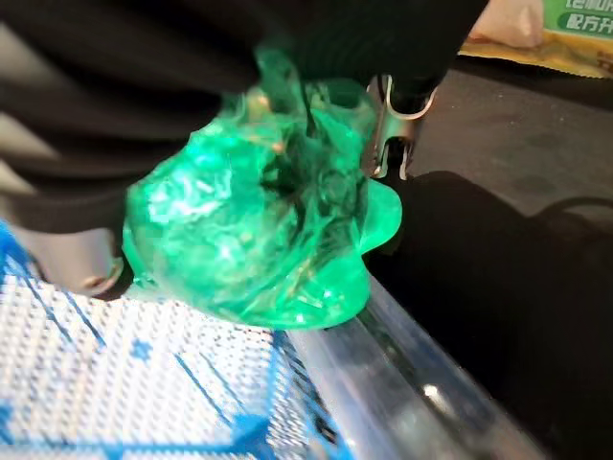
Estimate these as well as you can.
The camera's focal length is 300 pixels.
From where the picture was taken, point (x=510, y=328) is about 16.5 centimetres away.
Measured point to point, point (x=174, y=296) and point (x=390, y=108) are 12.4 centimetres apart.
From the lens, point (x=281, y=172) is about 9.1 centimetres away.
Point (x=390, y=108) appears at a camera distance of 14.1 centimetres.
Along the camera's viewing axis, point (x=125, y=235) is 9.4 centimetres out.
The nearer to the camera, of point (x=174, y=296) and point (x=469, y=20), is point (x=469, y=20).
